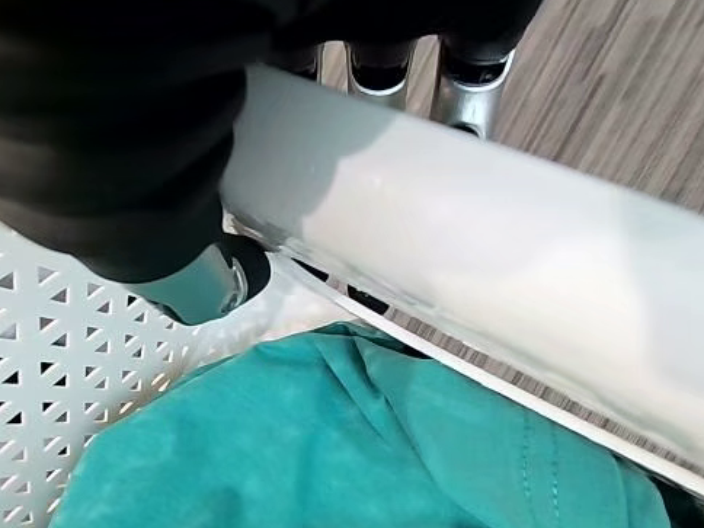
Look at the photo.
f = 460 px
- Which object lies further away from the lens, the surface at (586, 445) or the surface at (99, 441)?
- The surface at (99, 441).
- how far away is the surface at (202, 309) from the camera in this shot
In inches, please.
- 3.8 in.
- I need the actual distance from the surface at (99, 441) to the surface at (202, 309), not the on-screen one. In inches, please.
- 4.1 in.
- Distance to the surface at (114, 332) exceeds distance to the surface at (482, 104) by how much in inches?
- 1.8 in.
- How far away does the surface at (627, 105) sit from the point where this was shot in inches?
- 29.1 in.
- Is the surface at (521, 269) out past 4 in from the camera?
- No.
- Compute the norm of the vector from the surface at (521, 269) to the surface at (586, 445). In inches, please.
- 2.7 in.
